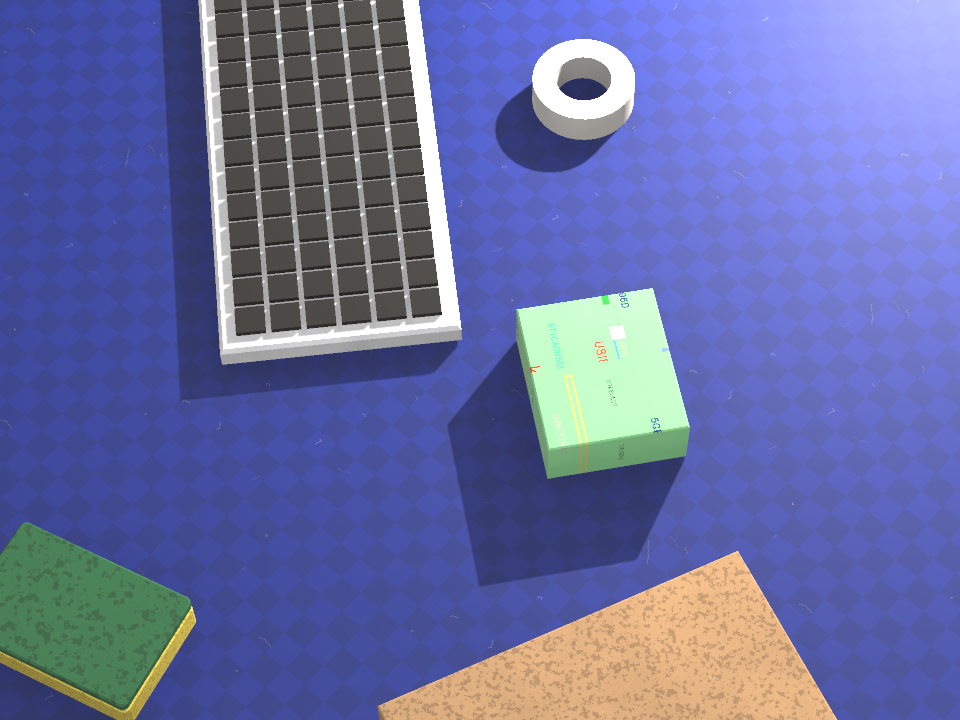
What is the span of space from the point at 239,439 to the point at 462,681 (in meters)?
0.226

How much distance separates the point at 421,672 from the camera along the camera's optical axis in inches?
43.39

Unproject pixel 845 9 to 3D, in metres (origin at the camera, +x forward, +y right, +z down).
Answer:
(1.326, 0.218, -0.209)

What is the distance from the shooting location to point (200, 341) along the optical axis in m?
1.208

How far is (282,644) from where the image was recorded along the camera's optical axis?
1.111 metres

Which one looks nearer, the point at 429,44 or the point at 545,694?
the point at 545,694

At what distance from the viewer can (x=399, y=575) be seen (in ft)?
3.710

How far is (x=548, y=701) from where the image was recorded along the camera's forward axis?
1.008 metres

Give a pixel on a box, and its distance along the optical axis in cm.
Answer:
(601, 383), 115.3 cm

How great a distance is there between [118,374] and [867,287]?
41.1cm

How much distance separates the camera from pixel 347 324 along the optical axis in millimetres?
1195

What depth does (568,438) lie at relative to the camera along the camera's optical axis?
3.727 feet

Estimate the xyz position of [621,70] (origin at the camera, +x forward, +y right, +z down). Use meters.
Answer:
(1.279, 0.082, -0.167)

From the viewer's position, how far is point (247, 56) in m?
1.295

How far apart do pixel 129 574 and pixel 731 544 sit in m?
0.305

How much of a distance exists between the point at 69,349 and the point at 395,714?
319 mm

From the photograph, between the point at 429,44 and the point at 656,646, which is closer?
the point at 656,646
